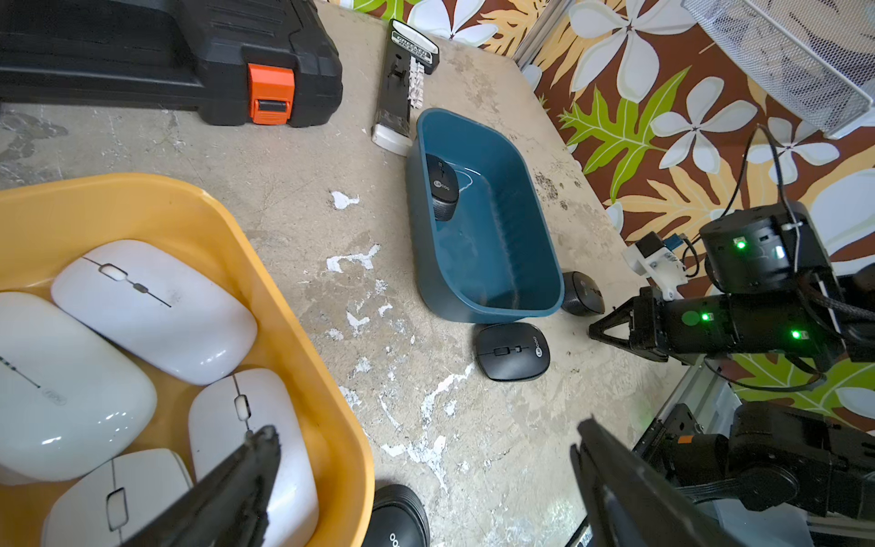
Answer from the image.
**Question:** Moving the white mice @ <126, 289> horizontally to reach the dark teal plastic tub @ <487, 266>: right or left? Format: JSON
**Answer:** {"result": "right"}

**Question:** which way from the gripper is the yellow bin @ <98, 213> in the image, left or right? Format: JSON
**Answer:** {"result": "left"}

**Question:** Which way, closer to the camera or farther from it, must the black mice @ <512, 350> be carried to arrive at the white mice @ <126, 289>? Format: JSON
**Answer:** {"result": "closer"}

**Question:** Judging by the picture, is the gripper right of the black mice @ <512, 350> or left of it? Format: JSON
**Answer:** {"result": "left"}

